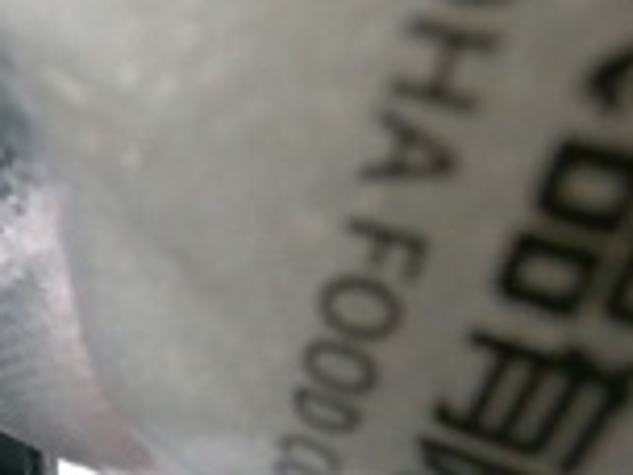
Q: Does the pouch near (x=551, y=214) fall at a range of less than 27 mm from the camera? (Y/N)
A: N
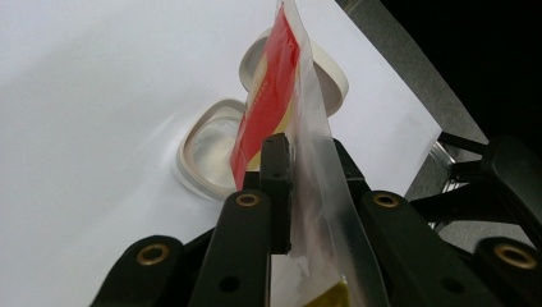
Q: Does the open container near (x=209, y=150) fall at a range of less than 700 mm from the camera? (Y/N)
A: Y
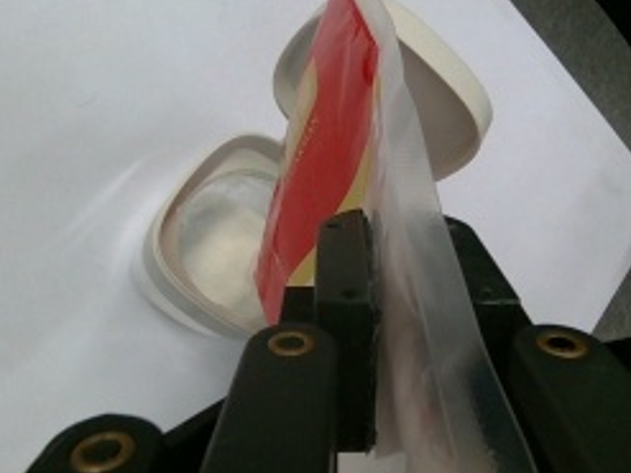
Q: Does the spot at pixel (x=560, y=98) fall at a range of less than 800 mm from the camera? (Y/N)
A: Y
